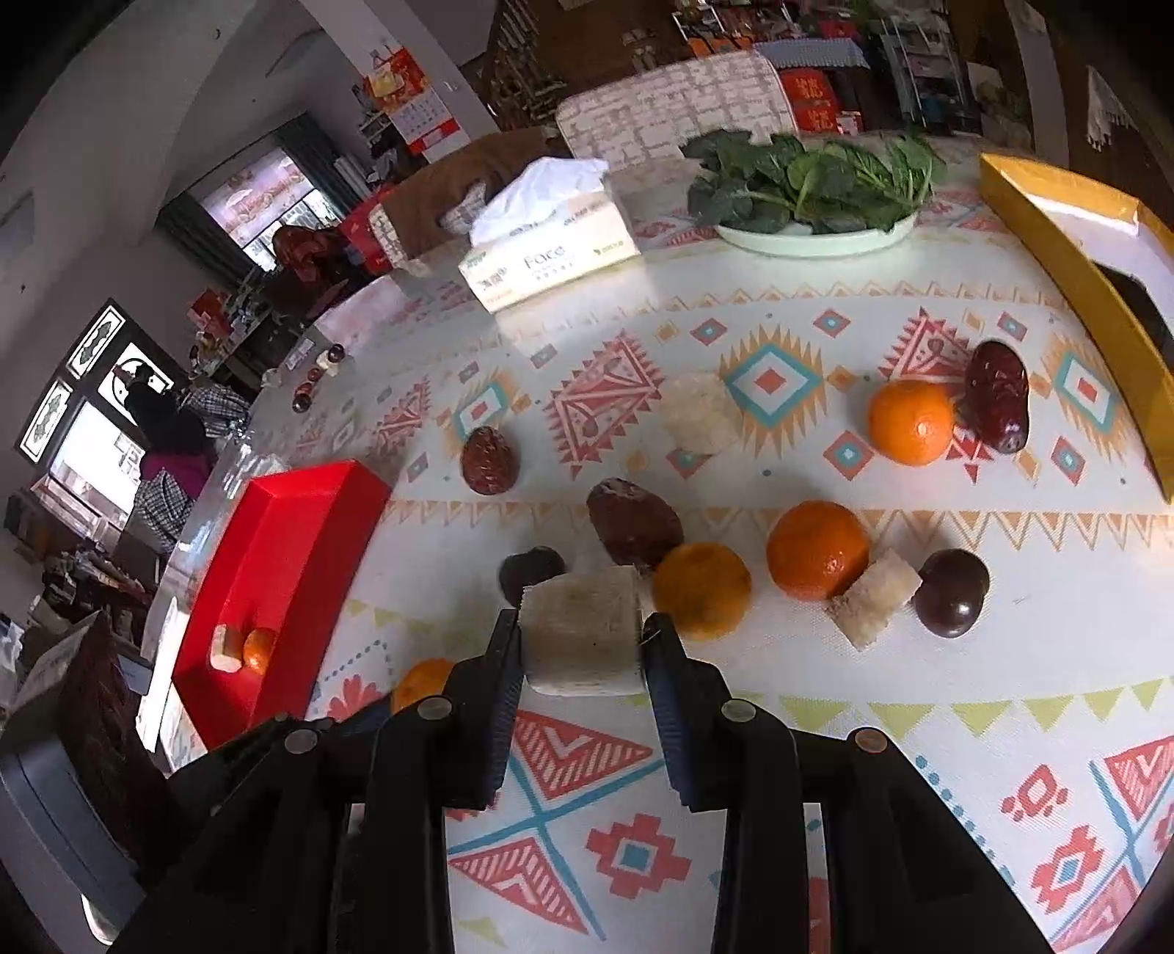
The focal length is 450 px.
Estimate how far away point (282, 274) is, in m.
2.651
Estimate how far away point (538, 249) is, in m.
0.313
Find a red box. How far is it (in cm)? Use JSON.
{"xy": [271, 558], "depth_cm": 33.7}
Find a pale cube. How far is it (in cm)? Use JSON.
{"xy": [582, 629], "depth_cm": 11.2}
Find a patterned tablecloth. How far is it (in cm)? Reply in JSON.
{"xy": [916, 733], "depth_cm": 10.0}
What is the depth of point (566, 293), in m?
0.336
